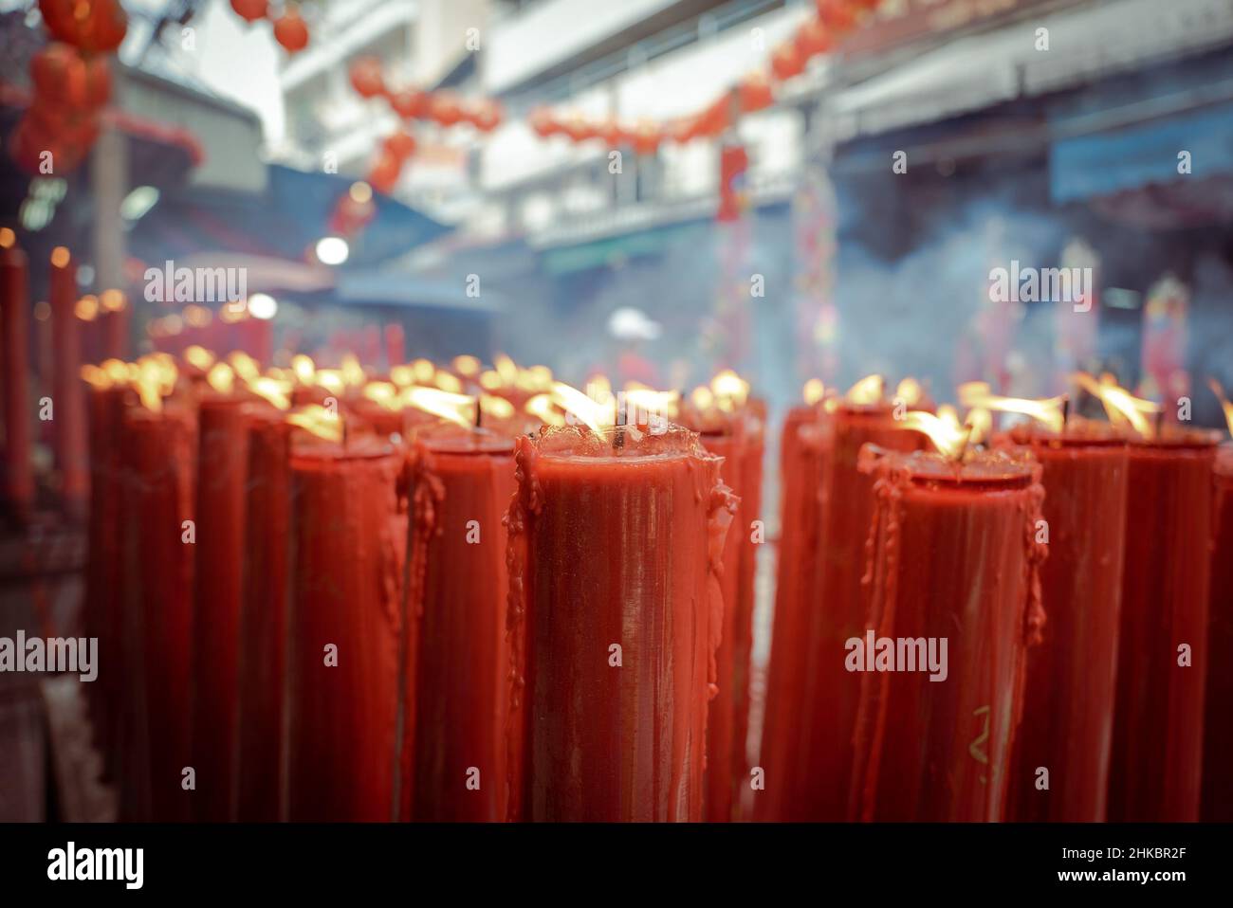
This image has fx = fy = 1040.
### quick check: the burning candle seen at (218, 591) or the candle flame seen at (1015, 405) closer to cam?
candle flame

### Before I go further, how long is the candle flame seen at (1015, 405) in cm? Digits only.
6.3

